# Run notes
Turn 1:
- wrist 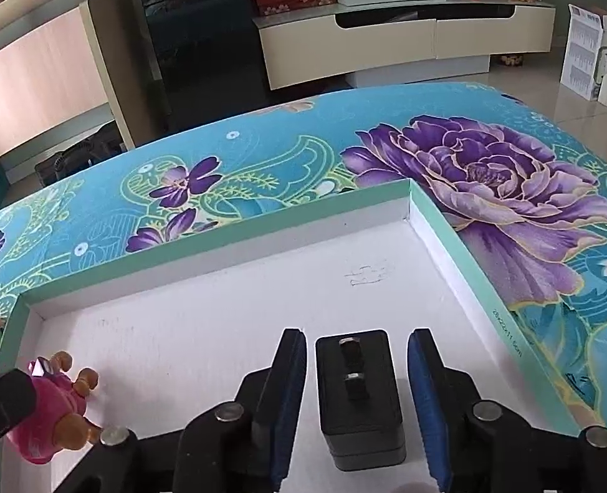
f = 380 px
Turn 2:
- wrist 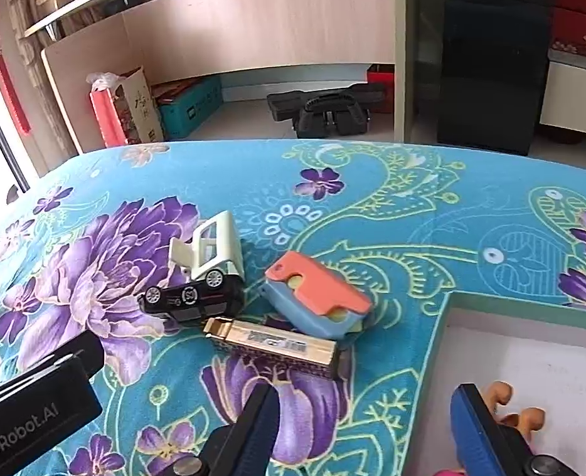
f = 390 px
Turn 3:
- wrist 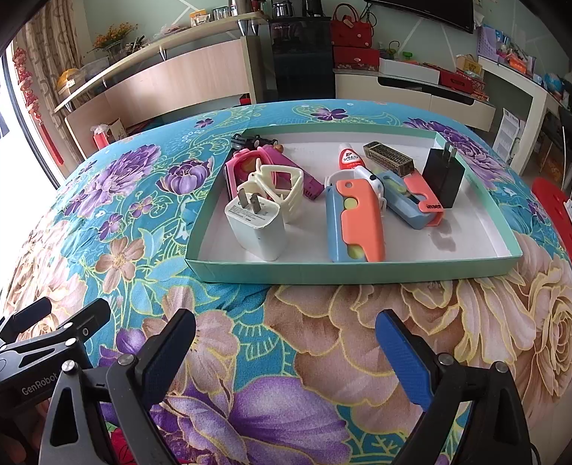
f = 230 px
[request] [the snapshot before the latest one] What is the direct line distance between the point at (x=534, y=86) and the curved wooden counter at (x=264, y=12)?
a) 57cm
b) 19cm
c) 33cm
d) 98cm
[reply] d
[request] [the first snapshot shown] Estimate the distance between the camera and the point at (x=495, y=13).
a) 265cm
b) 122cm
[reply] b
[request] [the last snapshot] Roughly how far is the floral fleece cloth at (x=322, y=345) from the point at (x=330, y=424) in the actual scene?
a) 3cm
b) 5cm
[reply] b
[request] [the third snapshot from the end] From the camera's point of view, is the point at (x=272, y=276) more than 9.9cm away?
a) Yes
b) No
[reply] a
